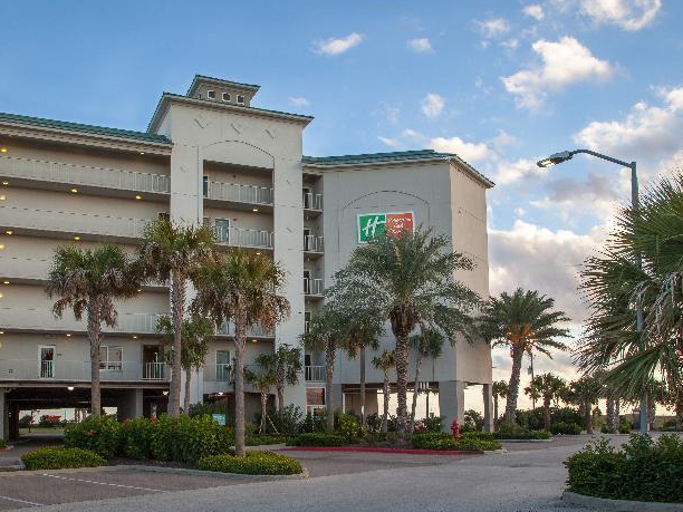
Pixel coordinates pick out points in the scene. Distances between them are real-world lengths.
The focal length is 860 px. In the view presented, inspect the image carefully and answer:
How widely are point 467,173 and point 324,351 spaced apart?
1559cm

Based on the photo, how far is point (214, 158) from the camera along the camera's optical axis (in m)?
52.2

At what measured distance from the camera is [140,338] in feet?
165

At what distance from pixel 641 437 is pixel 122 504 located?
9723 millimetres

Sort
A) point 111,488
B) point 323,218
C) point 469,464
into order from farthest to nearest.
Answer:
1. point 323,218
2. point 469,464
3. point 111,488

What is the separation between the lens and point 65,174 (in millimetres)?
48808

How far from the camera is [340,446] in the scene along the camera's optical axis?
131ft

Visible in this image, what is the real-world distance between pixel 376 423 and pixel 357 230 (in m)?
12.3

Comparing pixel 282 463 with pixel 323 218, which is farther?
pixel 323 218

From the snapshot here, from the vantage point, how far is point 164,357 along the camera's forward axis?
45.4 meters

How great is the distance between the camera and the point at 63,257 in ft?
116

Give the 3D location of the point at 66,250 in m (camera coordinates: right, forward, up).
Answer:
(-12.36, 38.62, 0.25)

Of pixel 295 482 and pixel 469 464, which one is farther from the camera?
pixel 469 464

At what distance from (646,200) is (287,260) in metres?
39.6

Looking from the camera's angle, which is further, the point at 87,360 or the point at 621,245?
the point at 87,360

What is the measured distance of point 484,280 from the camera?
59.4m

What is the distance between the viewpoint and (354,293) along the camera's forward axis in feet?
131

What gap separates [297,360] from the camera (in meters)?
50.0

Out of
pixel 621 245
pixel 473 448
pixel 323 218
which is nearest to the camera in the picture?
pixel 621 245

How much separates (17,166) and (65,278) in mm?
15630

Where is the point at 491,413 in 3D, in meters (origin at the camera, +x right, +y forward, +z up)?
(9.89, 56.98, -10.38)

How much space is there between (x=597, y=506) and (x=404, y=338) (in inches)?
957

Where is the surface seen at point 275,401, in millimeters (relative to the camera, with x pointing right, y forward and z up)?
(-4008, 51992, -8751)
